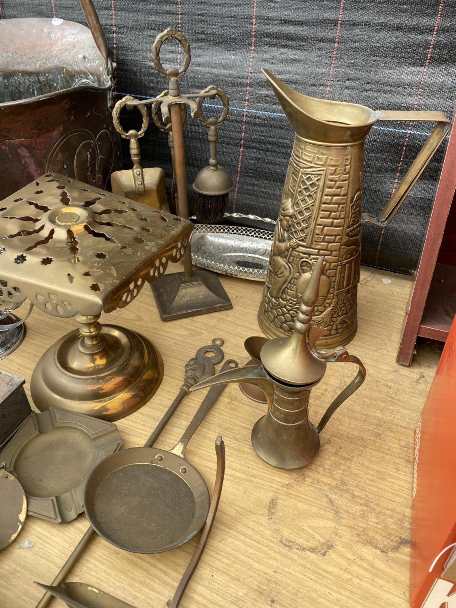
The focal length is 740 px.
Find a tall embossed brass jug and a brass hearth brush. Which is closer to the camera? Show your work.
Tall embossed brass jug: pixel (329, 210), depth ≈ 91.7 cm
Brass hearth brush: pixel (213, 173), depth ≈ 108.8 cm
Comparison: 91.7 < 108.8
Answer: tall embossed brass jug
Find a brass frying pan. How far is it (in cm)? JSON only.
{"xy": [151, 492], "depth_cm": 85.3}
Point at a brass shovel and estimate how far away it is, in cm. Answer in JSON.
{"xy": [137, 176], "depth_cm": 105.2}
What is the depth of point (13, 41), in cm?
120.7
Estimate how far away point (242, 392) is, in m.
0.98
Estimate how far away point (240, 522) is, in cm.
84.2
